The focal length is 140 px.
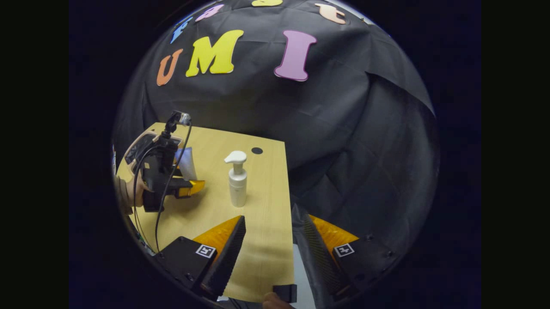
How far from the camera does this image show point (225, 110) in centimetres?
67.6

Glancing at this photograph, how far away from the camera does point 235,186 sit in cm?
35.1

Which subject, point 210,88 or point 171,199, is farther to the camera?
point 210,88

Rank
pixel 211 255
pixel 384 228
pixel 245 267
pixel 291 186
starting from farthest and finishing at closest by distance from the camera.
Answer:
pixel 291 186 > pixel 384 228 > pixel 245 267 > pixel 211 255

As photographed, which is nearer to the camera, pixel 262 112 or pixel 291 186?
pixel 262 112

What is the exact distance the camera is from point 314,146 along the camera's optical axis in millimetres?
846

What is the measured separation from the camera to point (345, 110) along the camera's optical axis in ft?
2.20

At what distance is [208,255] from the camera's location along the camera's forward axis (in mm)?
62

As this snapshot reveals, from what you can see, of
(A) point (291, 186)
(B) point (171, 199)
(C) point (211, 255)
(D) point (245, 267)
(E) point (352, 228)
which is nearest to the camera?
(C) point (211, 255)

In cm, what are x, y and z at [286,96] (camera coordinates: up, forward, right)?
(40.7, 62.7, 6.6)

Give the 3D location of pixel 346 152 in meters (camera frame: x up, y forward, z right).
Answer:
(0.115, 0.828, 0.478)

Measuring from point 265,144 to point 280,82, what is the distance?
0.38 m

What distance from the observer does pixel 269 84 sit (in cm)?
57.7

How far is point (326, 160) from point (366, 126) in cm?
38.3

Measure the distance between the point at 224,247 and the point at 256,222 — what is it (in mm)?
350

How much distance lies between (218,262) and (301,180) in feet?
3.42

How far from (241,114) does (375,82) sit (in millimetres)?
818

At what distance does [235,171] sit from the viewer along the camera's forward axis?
0.33 metres

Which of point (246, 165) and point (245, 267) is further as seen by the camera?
point (246, 165)

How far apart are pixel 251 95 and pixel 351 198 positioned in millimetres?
901

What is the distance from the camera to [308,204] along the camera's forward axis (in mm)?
1234

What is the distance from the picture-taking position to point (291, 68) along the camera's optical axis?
1.662 ft

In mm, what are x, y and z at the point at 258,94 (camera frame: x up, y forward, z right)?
(417, 617, -74)
